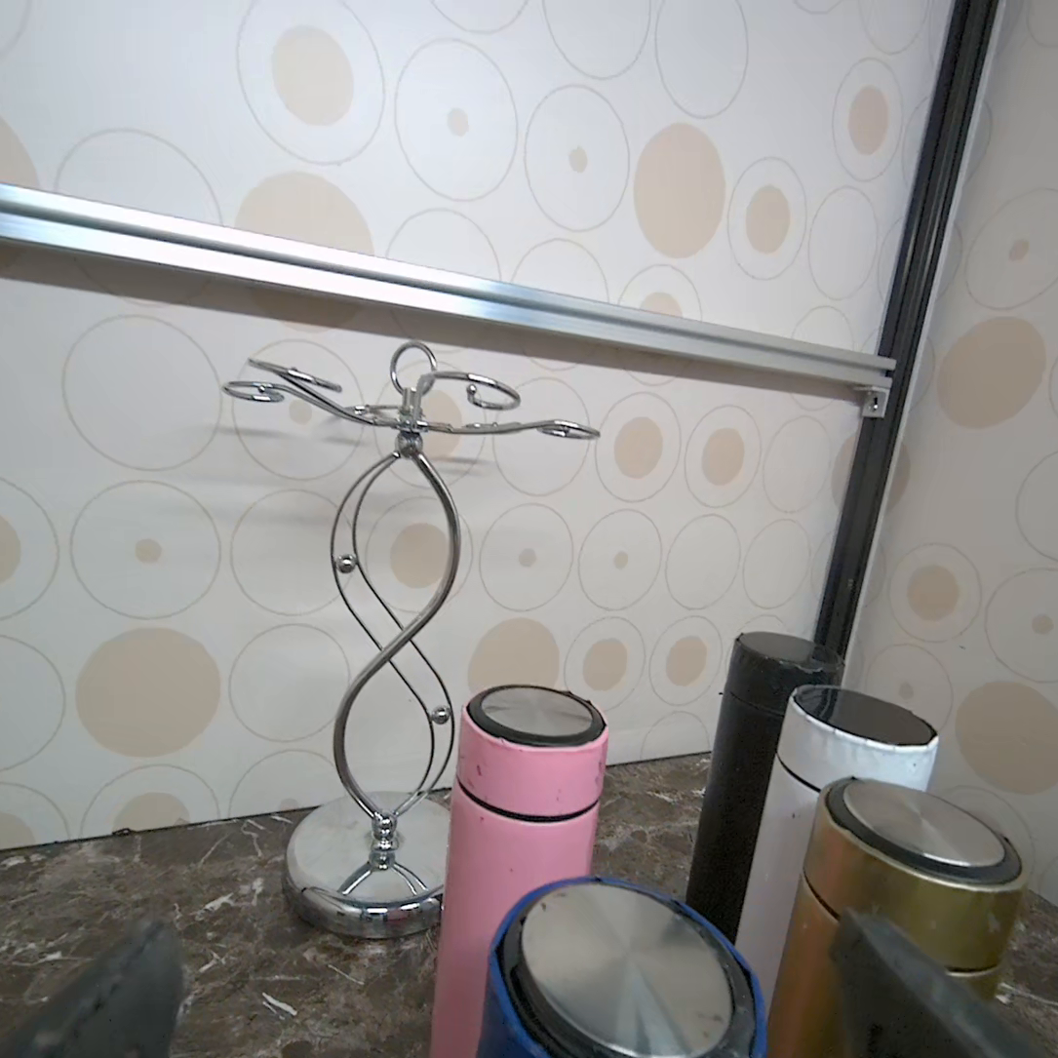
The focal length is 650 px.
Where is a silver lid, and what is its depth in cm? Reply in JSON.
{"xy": [622, 964], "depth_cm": 15.2}
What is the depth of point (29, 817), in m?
0.517
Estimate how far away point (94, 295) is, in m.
0.457
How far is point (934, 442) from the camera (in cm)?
73.1
